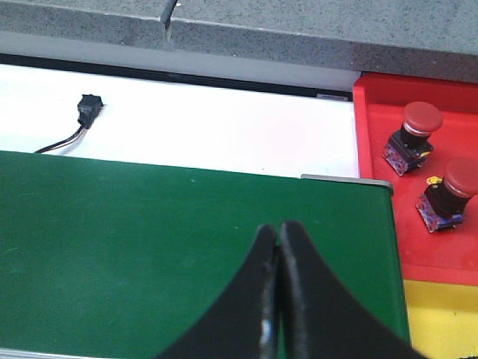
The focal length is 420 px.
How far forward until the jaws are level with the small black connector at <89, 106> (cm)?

36.1

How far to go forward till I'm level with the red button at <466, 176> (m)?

0.227

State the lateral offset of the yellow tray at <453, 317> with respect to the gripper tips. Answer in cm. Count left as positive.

-14.6

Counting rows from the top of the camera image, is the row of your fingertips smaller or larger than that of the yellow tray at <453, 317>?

smaller

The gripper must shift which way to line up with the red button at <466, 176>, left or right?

right

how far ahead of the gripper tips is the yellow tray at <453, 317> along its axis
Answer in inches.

7.2

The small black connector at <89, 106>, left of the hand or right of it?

left

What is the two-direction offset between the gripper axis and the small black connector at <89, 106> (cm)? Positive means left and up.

20.7, -6.0

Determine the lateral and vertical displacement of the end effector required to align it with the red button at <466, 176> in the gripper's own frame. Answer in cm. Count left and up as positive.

-15.9, -8.5

